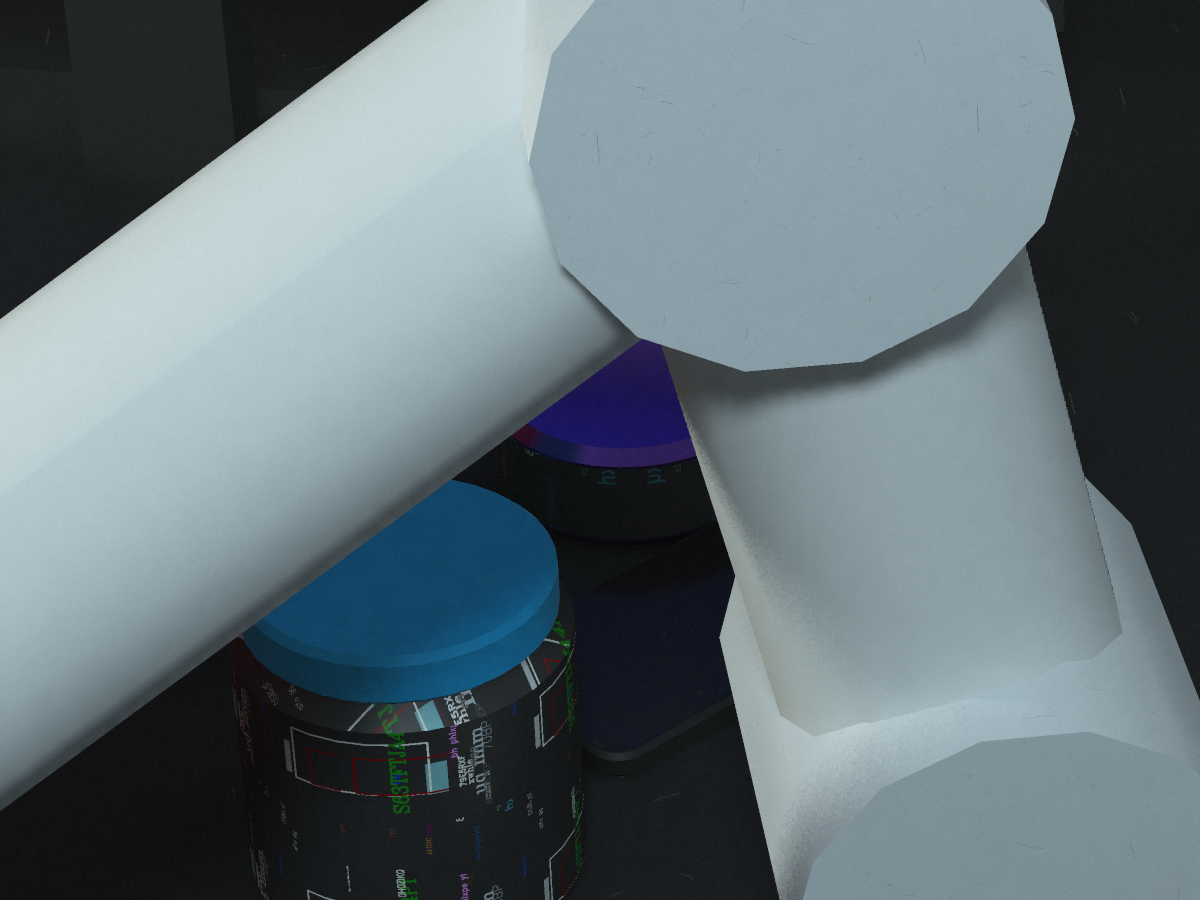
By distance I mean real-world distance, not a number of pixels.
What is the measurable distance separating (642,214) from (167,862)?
39.2 centimetres

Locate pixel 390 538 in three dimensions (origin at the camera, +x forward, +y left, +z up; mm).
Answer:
(1046, 54, -23)

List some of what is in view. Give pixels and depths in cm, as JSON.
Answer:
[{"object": "jar", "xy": [418, 716], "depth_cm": 101.1}]

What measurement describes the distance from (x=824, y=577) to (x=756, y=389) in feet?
0.159

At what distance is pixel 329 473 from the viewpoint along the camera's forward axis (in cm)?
77.7

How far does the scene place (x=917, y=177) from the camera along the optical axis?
76.2 centimetres

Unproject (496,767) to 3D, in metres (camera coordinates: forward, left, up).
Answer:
(1.026, 0.026, -0.080)

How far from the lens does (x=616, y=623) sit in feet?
3.822

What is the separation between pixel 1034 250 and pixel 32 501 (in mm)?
628

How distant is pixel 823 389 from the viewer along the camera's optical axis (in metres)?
0.808

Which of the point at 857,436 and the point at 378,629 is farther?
the point at 378,629

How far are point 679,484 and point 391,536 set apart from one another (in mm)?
170

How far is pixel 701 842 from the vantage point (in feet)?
3.592

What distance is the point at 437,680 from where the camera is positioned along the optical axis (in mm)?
1008

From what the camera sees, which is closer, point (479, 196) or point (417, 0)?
point (479, 196)

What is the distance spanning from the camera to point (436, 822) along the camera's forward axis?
3.371ft

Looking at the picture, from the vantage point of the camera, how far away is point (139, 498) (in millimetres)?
770

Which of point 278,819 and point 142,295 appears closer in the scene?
point 142,295
